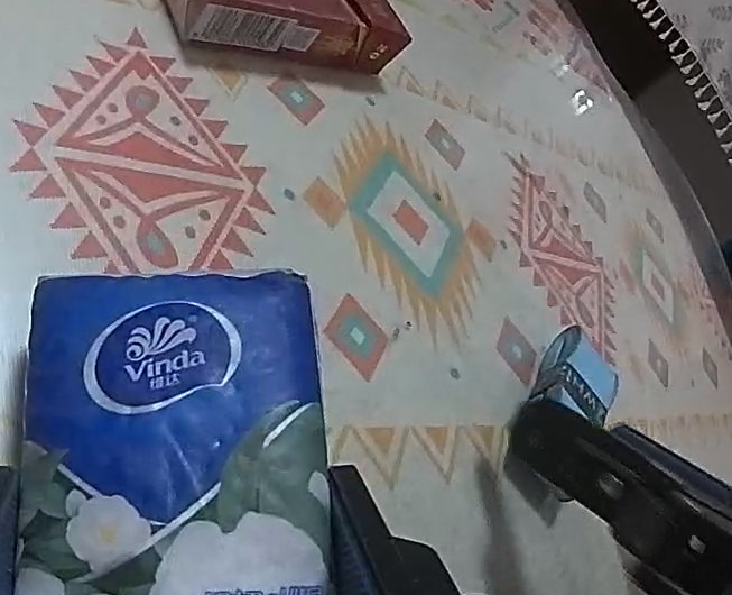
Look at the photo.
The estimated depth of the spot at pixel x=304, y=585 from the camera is 9.9 cm.
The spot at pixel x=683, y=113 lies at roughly 164.0 cm from the camera.
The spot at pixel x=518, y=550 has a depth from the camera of 19.3 cm.
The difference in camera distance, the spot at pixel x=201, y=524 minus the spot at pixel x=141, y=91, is -8.8 cm.
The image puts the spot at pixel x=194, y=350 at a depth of 11.3 cm.
